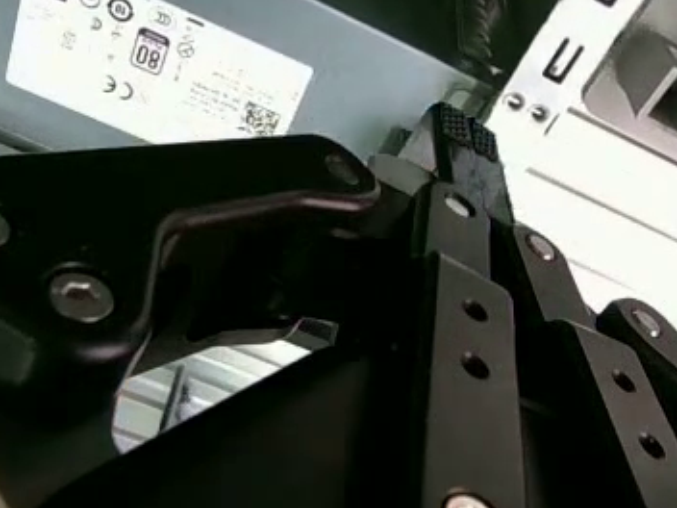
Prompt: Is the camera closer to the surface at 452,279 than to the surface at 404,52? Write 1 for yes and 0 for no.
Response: 1

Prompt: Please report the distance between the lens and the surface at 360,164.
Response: Approximately 0.121 m.

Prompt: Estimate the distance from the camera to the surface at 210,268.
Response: Its depth is about 0.101 m.

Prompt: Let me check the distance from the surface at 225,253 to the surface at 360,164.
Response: That's roughly 0.030 m.

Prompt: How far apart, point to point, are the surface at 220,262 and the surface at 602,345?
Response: Estimated: 0.052 m.

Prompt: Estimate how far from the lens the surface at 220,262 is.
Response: It's 0.102 m away.

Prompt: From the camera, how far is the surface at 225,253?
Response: That's 0.101 m.

